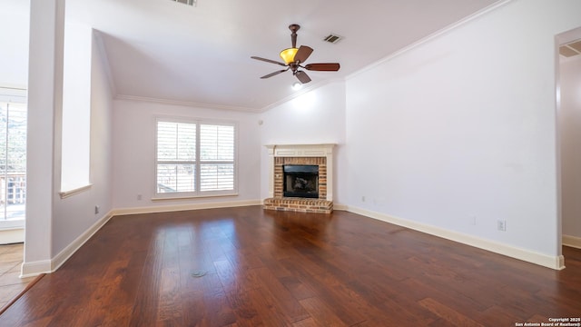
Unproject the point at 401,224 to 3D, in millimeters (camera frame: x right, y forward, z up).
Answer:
(1858, 3904, -1024)

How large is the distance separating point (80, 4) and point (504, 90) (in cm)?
500

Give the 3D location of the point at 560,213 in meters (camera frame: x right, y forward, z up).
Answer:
(2.77, 2.40, -0.51)

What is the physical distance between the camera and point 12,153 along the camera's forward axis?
10.8 feet

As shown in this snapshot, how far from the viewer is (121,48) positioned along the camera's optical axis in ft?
11.7

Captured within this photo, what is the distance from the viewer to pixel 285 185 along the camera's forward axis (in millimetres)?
5914

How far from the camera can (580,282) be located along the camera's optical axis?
2.10 metres

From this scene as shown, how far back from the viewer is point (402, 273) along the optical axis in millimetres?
2268

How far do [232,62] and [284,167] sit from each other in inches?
108

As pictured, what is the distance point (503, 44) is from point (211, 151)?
5.54 m

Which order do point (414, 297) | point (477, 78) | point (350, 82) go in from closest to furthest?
point (414, 297)
point (477, 78)
point (350, 82)

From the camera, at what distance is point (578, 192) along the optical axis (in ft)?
9.74

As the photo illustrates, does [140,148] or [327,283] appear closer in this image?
[327,283]

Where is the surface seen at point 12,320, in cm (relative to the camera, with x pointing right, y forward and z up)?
(-190, 159, -107)

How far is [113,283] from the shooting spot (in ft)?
6.81

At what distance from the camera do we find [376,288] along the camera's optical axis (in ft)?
6.57

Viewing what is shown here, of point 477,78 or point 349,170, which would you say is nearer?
point 477,78

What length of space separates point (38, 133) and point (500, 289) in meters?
4.41

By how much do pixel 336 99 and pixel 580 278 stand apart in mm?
4301

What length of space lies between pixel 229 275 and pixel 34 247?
1866 mm

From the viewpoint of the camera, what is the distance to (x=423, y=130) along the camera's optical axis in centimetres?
360

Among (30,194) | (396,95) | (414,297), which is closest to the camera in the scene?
(414,297)

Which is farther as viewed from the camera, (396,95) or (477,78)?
(396,95)
